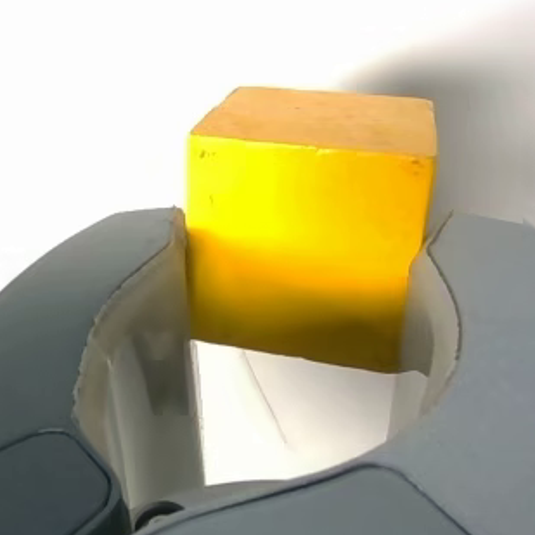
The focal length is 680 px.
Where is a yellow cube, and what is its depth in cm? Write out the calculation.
Pixel: (314, 225)
Edges: (186, 203), (424, 239)
Apparent span = sqrt((424 - 186)**2 + (239 - 203)**2) = 241 px
Real span ~ 3.8 cm
Depth = focal length * real span / apparent span = 680 * 3.8 / 241 = 10.7 cm
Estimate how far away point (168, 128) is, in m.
0.25
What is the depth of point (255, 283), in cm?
11.4
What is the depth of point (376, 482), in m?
0.06
